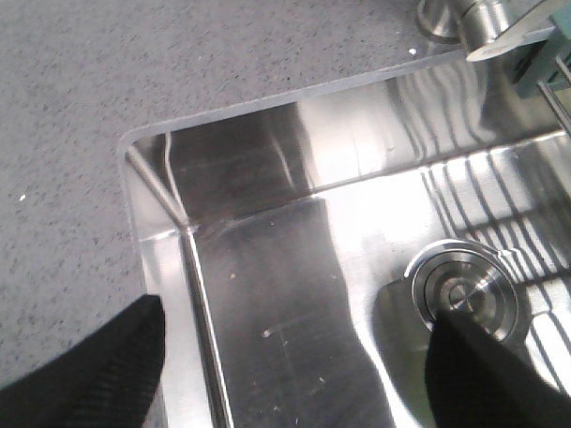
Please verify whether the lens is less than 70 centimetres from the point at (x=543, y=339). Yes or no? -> Yes.
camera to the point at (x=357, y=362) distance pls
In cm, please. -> The point at (x=357, y=362) sits about 48.4 centimetres away.
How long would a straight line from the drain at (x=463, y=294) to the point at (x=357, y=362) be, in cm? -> approx 13.9 centimetres
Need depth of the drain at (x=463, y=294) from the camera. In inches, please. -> Approximately 20.1 inches.
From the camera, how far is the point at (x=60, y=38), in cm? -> 37.5 centimetres.
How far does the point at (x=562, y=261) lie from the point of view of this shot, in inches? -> Estimated at 20.7 inches.
